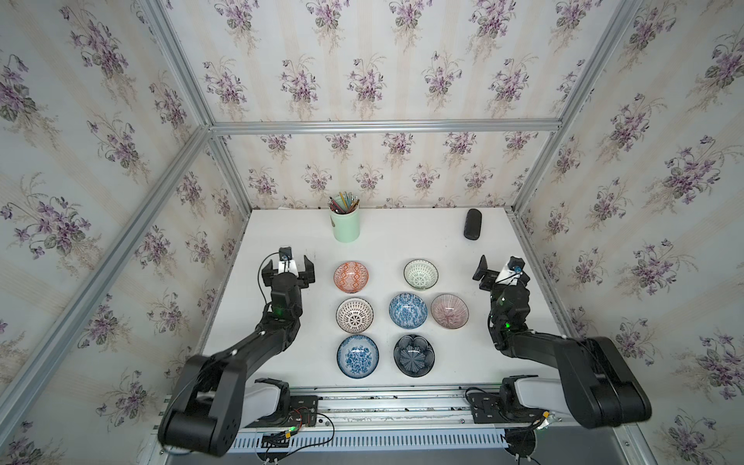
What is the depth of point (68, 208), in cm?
54.0
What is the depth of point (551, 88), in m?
0.902
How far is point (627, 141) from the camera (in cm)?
76.3
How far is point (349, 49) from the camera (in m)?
0.822
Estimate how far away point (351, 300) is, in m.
0.907
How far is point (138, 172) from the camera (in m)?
0.700
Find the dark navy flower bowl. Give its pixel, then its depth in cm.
(414, 356), 82.6 cm
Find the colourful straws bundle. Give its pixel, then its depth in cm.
(345, 203), 107.2 cm
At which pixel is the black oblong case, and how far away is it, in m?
(473, 219), 1.183 m
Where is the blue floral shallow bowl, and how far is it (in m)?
(358, 356), 0.833 m
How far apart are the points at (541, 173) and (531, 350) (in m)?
0.774
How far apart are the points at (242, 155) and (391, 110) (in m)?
0.588
